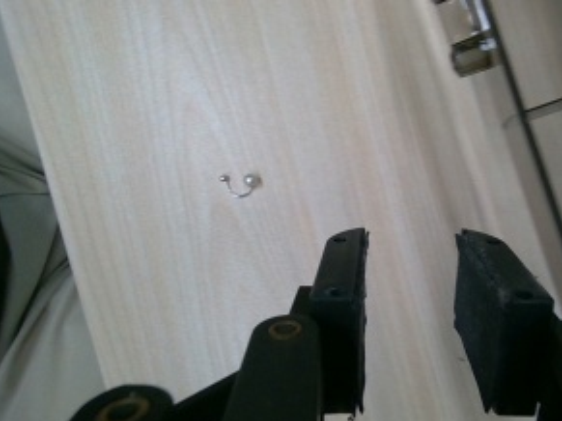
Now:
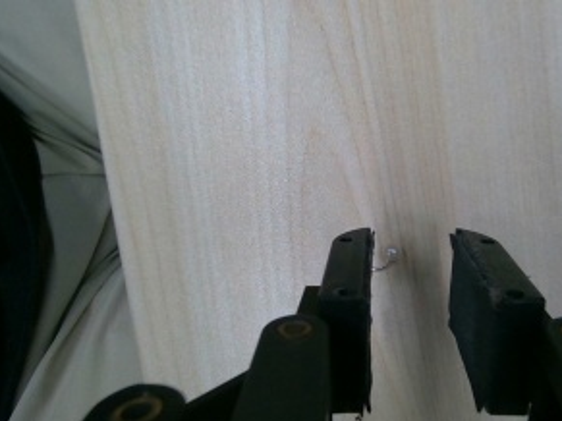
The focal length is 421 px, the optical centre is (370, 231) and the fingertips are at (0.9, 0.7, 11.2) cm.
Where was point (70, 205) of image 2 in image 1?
[23, 220]
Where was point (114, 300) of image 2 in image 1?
[68, 299]
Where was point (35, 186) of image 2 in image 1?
out of view
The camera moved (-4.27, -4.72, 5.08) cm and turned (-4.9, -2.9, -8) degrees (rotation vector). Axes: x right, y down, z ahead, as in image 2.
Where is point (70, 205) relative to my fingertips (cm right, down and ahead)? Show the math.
In image 1: (23, 220)
Lens distortion: small
Without the rotation = (23, 220) rotated by (4.9, 2.9, 8) degrees = (61, 140)
Parallax in y = 140 − 205 = -65 px
Pixels from centre = 140 − 231 = -91 px
Depth = (focal length × move down − pixels from centre × move ahead) / parallax = (421 × (-4.72) − (-91) × 5.08) / (-65) = (-1987.12 − (-462.28)) / (-65) = -1524.84 / (-65) = 23.5 cm
Right of the camera ≈ -16.9 cm
Down from the camera ≈ -1.4 cm
From the fingertips = (right, down, depth) − fingertips = (-16.9, -1.4, 23.5) − (0.9, 0.7, 11.2) = (-17.8, -2.1, 12.3) cm
Between the fingers? no
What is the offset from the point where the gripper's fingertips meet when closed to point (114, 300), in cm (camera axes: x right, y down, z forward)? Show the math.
In image 1: (68, 299)
Lens distortion: small
Without the rotation = (68, 299) rotated by (4.9, 2.9, 8) degrees = (97, 222)
Parallax in y = 222 − 300 = -78 px
Pixels from centre = 222 − 231 = -9 px
Depth = (focal length × move down − pixels from centre × move ahead) / parallax = (421 × (-4.72) − (-9) × 5.08) / (-78) = (-1987.12 − (-45.72)) / (-78) = -1941.4 / (-78) = 24.9 cm
Right of the camera = (x − centre x) × depth / focal length = (114 − 370) × 24.9 / 421 = -15.1 cm
Down from the camera = (y − centre y) × depth / focal length = (300 − 231) × 24.9 / 421 = 4.1 cm
From the fingertips = (right, down, depth) − fingertips = (-15.1, 4.1, 24.9) − (0.9, 0.7, 11.2) = (-16.0, 3.4, 13.7) cm
Between the fingers? no
